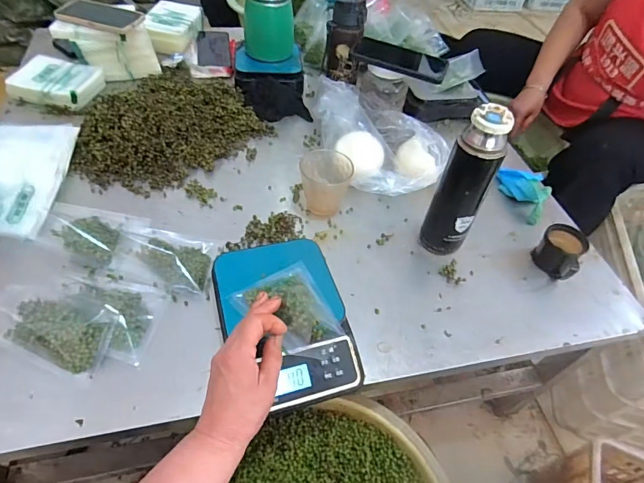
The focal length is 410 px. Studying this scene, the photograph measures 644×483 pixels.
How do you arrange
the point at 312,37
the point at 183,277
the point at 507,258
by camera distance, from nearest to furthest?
the point at 183,277 → the point at 507,258 → the point at 312,37

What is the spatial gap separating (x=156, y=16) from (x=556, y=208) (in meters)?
0.966

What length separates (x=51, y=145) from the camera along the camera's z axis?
66.7 centimetres

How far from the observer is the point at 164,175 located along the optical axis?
2.319 ft

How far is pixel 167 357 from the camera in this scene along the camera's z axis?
504mm

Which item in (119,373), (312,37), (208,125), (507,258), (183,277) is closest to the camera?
(119,373)

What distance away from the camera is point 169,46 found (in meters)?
0.964

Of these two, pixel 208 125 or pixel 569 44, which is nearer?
pixel 208 125

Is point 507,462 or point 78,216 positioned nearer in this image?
point 78,216

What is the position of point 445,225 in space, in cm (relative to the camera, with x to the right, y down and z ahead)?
(18.3, -2.3, 61.0)

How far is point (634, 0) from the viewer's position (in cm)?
85.1

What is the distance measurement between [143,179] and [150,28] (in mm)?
448

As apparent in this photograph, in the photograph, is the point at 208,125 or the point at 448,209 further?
the point at 208,125

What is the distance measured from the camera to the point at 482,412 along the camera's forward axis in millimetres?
928

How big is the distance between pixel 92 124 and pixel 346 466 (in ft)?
2.241

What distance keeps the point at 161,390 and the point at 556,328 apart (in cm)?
53.4

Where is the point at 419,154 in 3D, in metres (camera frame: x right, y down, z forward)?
(0.171, -0.152, 0.720)

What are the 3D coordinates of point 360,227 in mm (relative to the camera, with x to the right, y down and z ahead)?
(63, -24, 682)

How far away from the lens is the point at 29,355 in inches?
18.66

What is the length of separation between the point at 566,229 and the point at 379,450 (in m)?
0.432

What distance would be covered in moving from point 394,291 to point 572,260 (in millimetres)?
269

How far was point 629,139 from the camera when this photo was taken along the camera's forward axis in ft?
2.817

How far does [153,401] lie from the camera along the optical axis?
0.469 meters
